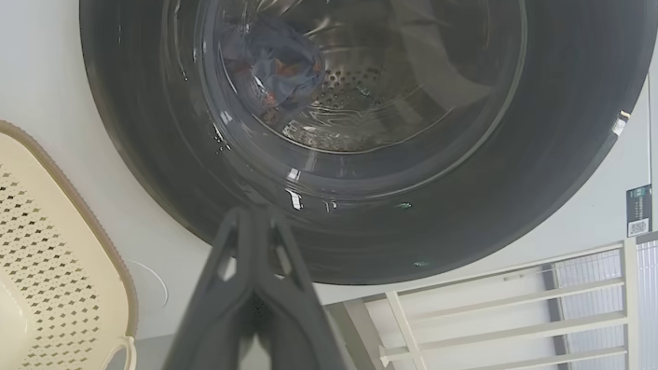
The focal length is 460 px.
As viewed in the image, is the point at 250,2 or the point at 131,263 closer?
the point at 250,2

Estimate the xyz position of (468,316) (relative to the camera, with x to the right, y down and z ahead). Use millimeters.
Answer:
(419, 398, 1503)

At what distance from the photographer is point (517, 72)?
407 mm

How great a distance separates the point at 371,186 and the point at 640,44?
25.5 centimetres

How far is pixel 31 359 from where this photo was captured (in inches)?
18.89

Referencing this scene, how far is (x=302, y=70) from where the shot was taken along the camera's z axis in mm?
489

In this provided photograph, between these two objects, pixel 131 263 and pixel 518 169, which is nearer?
pixel 518 169

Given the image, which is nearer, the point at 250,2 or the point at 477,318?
the point at 250,2

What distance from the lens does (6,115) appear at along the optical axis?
0.44 m

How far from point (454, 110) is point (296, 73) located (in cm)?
16.7

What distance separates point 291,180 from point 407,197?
0.12m

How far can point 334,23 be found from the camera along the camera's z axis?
0.45m

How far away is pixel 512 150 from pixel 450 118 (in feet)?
0.20

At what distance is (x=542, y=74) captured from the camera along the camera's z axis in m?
0.40

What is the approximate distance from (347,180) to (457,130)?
4.80 inches

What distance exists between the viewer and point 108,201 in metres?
0.50

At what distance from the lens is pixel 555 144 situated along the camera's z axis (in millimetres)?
419

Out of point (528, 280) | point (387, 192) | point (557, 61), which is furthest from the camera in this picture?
point (528, 280)

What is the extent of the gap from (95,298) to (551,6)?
53.1cm

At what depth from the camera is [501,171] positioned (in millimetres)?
443

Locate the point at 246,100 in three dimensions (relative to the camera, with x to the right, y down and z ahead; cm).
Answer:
(-9.1, -9.3, 49.1)

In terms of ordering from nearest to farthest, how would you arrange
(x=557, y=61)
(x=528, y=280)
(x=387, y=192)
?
1. (x=557, y=61)
2. (x=387, y=192)
3. (x=528, y=280)

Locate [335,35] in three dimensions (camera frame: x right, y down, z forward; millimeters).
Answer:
(8, -152, 458)
